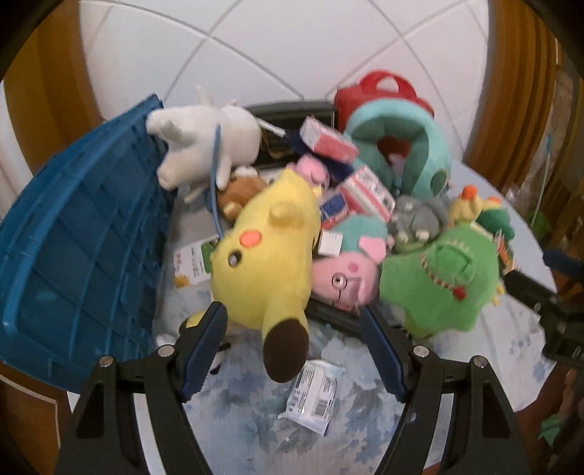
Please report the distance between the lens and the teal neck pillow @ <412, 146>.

The depth is 399 millimetres.

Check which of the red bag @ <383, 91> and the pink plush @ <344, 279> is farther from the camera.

The red bag is the farther one.

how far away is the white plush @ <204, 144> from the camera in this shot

Around 350 millimetres.

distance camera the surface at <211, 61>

The surface at <211, 61> sits about 459 millimetres away.

